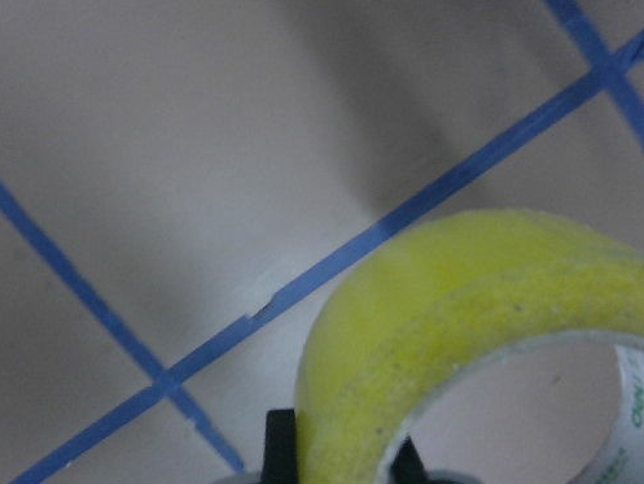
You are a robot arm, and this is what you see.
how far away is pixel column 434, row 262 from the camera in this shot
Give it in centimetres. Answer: Around 13.7 cm.
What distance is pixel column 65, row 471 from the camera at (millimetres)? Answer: The camera is 308 mm from pixel column 65, row 471.
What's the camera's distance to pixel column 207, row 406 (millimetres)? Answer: It's about 297 mm away.
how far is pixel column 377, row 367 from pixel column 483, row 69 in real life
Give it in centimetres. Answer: Roughly 17.3 cm in a straight line.
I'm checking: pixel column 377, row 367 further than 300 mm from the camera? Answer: no
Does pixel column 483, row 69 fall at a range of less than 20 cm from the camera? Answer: no
